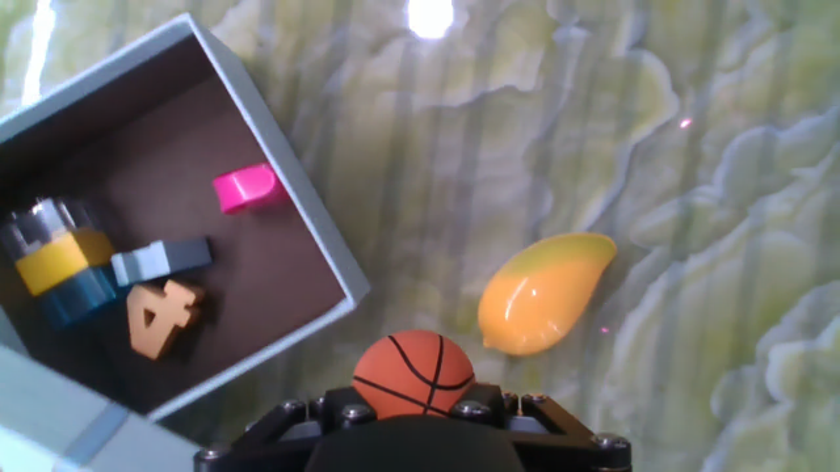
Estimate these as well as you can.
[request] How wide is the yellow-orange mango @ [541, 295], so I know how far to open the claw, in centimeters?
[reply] 4.5 cm
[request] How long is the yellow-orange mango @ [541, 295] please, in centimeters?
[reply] 6.9 cm
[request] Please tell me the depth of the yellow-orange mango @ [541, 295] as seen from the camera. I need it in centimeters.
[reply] 29.4 cm
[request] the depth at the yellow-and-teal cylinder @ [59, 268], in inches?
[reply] 11.5 in
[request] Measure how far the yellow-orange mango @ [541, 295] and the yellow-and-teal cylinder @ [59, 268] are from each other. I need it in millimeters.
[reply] 237 mm
